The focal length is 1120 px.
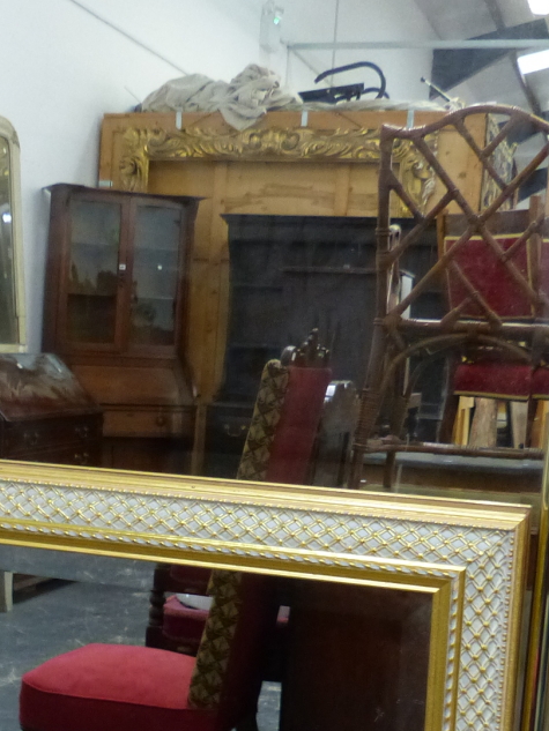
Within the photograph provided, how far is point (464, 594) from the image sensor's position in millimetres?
1017

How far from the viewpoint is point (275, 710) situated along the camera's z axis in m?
1.14

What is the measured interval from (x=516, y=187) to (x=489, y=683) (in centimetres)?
44

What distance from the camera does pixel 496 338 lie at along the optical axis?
104 cm

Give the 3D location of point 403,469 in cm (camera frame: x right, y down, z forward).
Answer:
(12, 10, 105)

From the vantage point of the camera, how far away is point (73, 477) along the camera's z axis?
110 centimetres

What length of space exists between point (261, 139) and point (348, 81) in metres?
0.09

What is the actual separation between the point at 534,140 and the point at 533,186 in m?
0.04

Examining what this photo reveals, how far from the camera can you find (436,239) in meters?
1.05

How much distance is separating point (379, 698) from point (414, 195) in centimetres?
47

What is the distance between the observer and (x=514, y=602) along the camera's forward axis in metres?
1.02

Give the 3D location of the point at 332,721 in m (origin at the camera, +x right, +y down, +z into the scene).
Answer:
(0.06, 0.36, 1.11)

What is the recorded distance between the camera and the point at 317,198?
106 centimetres

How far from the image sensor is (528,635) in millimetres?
1043

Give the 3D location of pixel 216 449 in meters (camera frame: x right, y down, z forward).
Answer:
(-0.06, 0.08, 1.09)

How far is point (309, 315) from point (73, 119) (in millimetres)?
296

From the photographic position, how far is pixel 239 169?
1.07 meters

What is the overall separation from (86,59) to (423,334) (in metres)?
0.41
